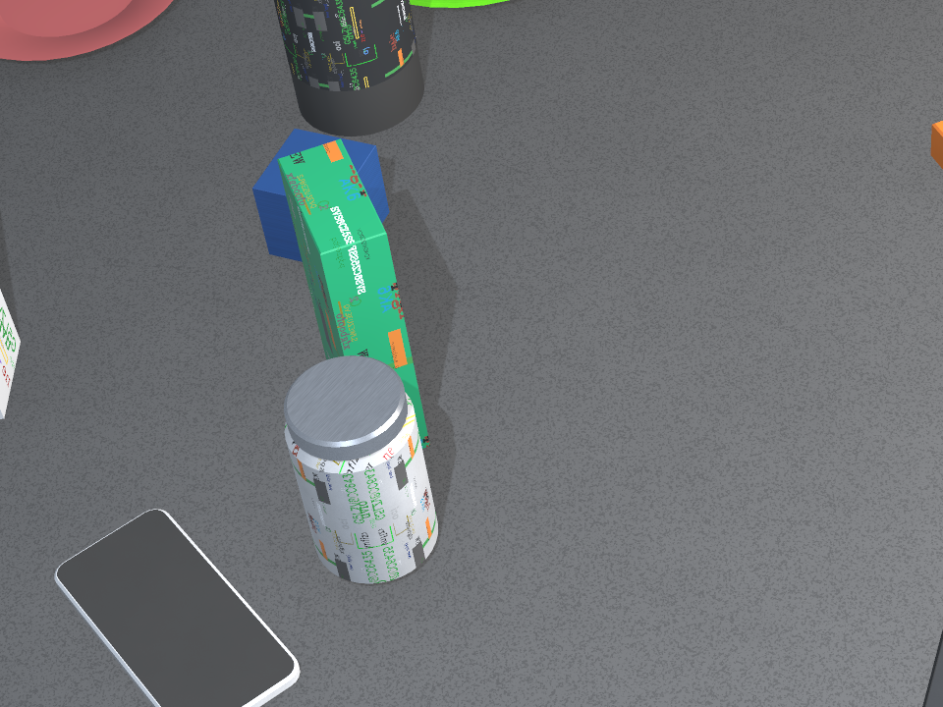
**Would the phone @ 175,619 be more than 3 meters from the camera in this shot? Answer yes or no.**
no

**How big is the depth gap between pixel 271,171 and the box @ 348,264?**
Roughly 0.22 meters.

**From where this photo was taken, how far away is the jar @ 360,468?**
About 1.17 meters from the camera.

